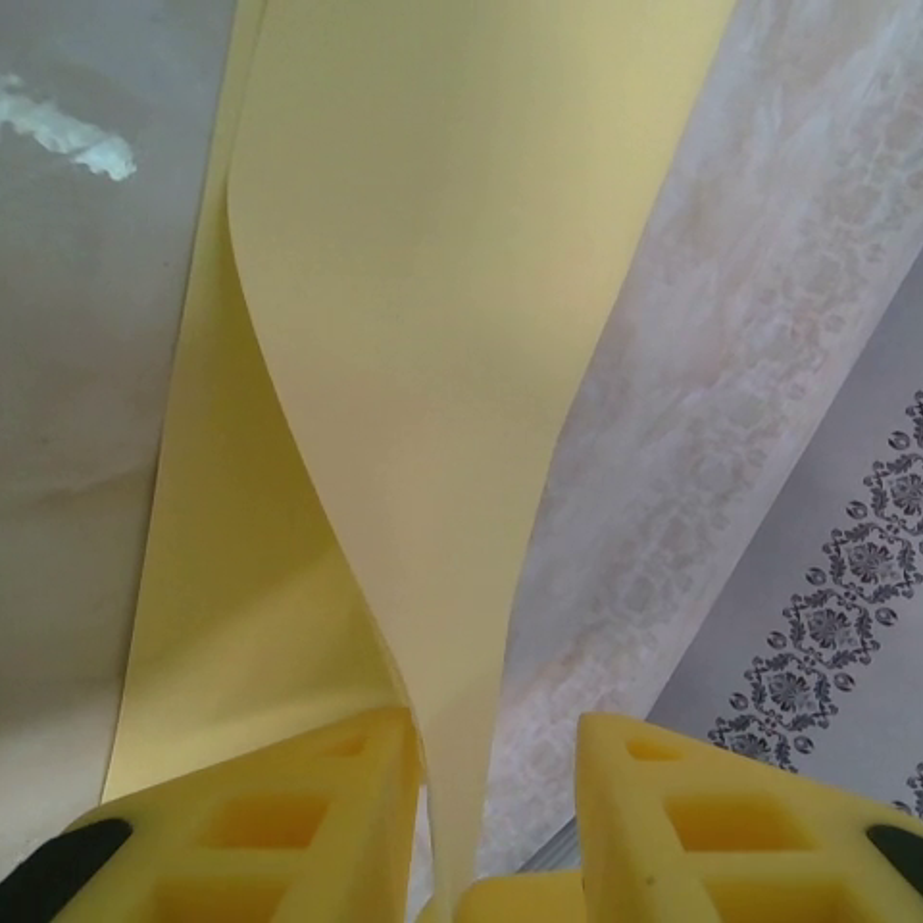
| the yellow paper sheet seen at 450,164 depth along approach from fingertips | 3.4 cm |
